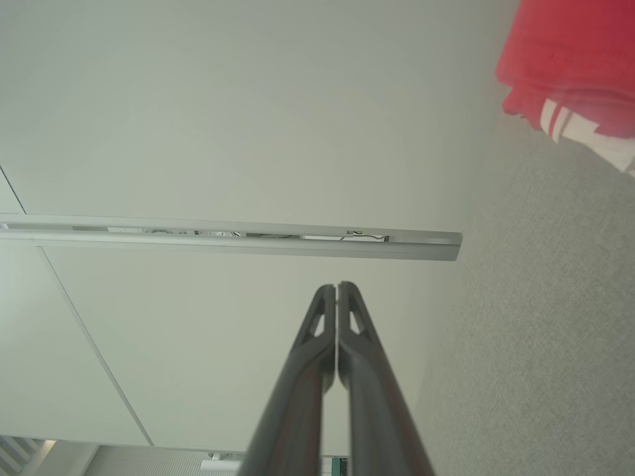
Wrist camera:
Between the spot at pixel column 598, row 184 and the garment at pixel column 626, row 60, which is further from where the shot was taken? The spot at pixel column 598, row 184 is more distant.
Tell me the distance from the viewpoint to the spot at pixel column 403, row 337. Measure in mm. I'd estimate 876 millimeters.
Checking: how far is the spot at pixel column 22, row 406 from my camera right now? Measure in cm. It's about 126.0 centimeters away.
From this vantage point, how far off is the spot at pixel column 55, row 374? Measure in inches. 44.2 inches from the camera.
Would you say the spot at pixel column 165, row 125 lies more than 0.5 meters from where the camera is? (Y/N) Y
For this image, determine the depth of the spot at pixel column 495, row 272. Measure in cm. Somewhere near 28.3 centimeters.
